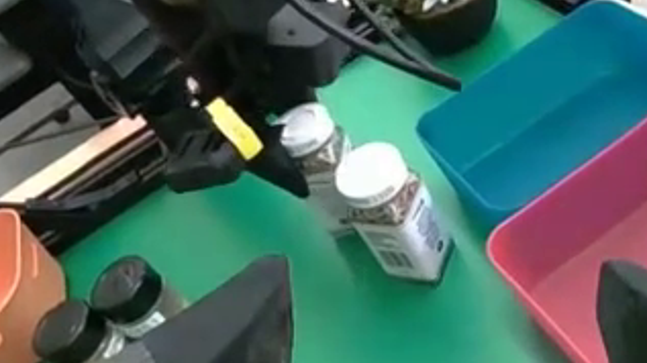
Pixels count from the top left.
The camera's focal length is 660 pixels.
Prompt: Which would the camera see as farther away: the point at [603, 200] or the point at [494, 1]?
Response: point at [494, 1]

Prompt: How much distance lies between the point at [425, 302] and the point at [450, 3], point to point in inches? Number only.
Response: 10.8

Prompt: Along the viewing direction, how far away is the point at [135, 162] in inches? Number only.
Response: 29.3

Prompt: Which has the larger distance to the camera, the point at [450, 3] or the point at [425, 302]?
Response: point at [450, 3]

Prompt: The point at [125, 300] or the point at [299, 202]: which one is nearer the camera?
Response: point at [125, 300]

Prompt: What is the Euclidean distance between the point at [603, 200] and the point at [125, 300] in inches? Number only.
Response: 12.7

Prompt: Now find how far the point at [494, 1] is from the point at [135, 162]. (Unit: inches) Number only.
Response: 16.4

